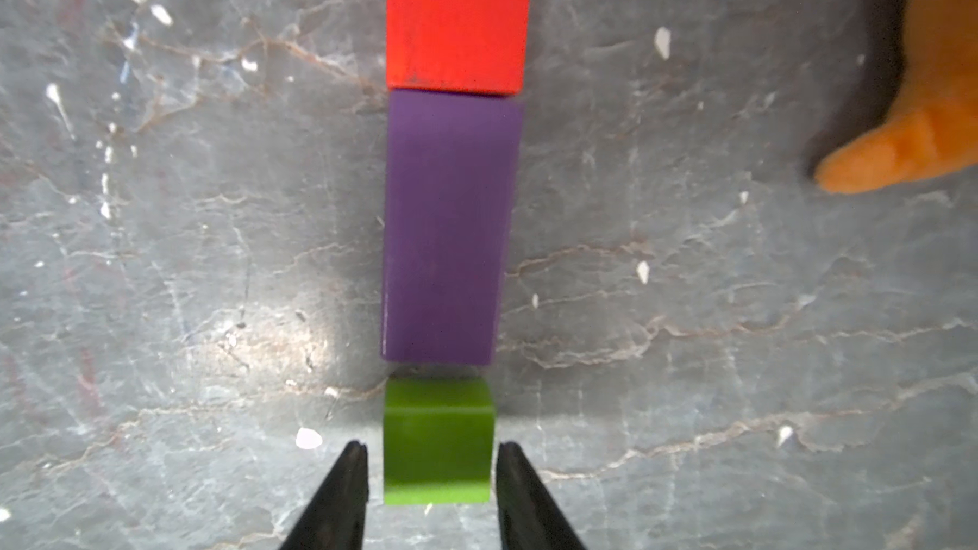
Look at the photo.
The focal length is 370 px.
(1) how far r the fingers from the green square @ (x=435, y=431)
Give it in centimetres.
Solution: 0.7
